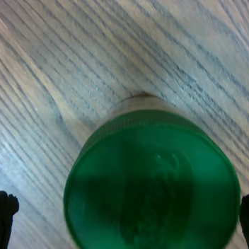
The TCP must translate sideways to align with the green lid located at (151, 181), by 0.3in right.
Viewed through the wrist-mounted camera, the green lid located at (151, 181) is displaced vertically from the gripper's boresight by 0.7in up.
